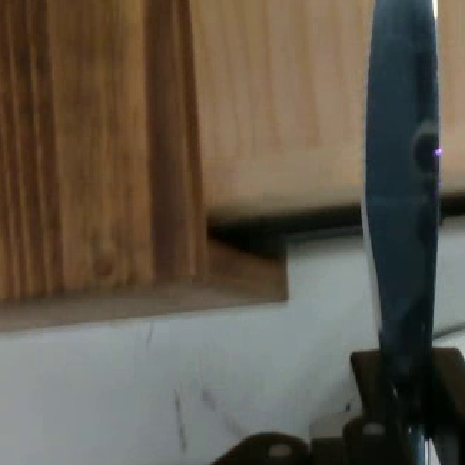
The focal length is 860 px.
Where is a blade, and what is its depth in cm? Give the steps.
Position in the image: (404, 118)
Edge pixels: (366, 171), (438, 171)
Size in pixels = 438 - 366 = 72 px
Real size: about 1.4 cm
Distance = focal length * real size / size in pixels = 860 * 1.4 / 72 = 16.7 cm
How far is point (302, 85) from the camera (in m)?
0.429
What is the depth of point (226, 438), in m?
0.430
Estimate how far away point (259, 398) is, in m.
0.428
